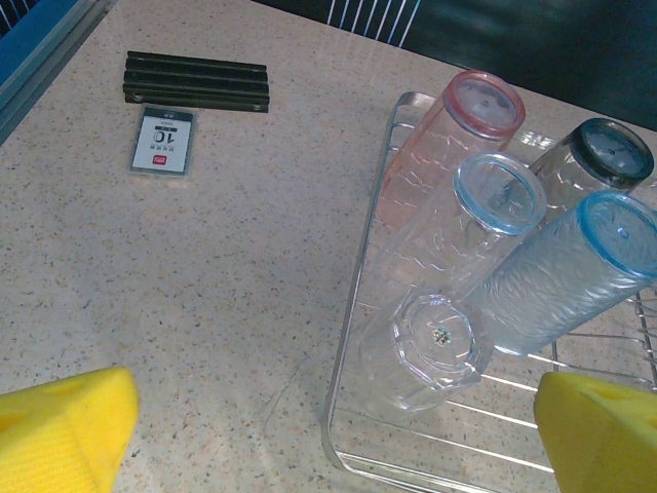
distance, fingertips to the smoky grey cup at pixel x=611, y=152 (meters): 0.300
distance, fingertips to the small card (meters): 0.367
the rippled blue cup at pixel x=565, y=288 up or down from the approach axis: down
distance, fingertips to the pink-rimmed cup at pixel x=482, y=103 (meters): 0.256
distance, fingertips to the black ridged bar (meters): 0.428
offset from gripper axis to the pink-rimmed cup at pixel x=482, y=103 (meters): 0.104 right and 0.035 up
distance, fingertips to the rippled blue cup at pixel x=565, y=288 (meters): 0.236
